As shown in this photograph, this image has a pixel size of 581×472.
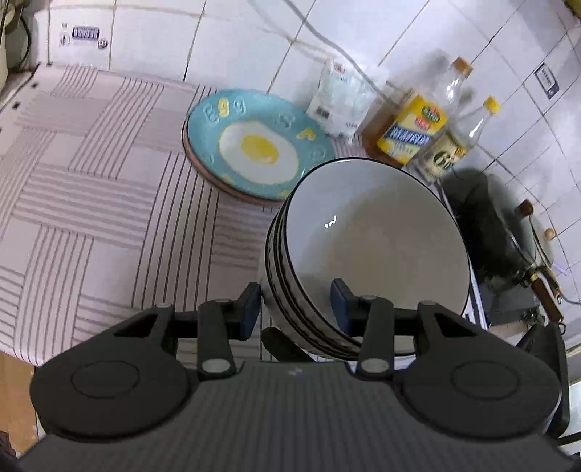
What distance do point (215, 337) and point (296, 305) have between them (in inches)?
2.17

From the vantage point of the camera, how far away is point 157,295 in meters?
0.221

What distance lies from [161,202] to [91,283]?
115mm

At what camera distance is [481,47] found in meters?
0.322

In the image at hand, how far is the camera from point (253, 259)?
280 millimetres

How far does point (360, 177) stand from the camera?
0.174 meters

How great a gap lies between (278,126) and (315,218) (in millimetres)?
251

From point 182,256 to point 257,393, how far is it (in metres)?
0.222

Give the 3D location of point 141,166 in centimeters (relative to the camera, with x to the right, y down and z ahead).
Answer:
(-17.3, -7.1, 27.6)

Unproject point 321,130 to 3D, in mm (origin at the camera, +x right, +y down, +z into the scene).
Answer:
(45, -142, 381)

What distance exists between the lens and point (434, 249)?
6.67 inches

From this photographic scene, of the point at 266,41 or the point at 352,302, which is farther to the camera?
the point at 266,41

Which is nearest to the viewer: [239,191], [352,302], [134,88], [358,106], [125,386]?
[125,386]

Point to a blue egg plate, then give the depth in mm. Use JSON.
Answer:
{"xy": [254, 149], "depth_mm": 334}

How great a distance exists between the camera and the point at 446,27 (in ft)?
1.000

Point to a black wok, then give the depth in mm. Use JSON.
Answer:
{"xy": [487, 225], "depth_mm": 484}

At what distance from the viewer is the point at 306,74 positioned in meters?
0.404

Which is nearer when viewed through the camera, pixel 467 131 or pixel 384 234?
pixel 384 234

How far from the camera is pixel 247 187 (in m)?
0.290

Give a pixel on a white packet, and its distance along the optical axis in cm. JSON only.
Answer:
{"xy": [341, 102], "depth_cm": 39.9}
